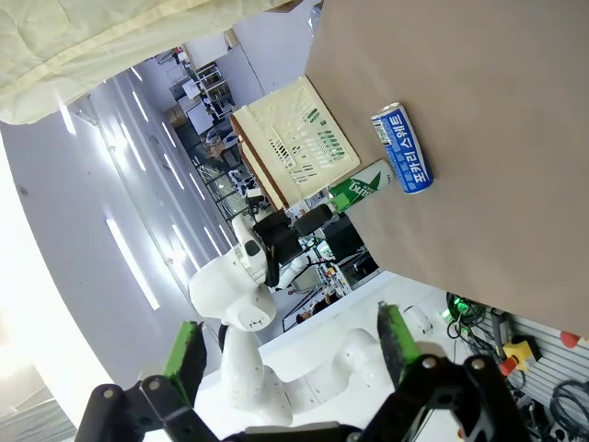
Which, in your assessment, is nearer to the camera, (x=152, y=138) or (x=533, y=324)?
(x=533, y=324)

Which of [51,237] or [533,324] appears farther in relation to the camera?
[51,237]

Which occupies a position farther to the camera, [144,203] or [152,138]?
[152,138]

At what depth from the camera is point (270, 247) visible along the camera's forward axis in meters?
0.57

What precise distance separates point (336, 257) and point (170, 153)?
380.2 centimetres

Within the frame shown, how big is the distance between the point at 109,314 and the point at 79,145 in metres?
2.08

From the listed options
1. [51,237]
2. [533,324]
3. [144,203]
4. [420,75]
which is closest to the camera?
[420,75]

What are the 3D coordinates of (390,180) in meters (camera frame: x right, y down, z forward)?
(0.188, -0.093, 0.618)

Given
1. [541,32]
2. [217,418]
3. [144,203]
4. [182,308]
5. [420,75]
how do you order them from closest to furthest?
[541,32] → [420,75] → [217,418] → [182,308] → [144,203]

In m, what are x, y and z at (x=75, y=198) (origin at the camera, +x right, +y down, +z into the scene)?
(-2.121, -0.286, 2.696)

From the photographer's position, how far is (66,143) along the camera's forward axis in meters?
2.86

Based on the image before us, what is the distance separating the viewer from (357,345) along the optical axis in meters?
0.86

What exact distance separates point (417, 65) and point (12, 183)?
105.31 inches

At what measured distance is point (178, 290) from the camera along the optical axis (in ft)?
13.98

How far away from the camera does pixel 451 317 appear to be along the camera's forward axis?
0.88 m

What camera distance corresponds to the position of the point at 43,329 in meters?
1.75

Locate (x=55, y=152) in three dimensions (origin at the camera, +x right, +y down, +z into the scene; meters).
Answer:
(-2.357, -0.746, 2.583)

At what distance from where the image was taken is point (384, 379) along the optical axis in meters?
0.81

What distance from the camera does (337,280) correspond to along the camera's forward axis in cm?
346.6

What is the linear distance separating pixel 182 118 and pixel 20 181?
4160mm

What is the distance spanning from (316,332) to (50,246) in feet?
6.77

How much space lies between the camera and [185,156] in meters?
5.77

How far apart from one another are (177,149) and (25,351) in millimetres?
4662
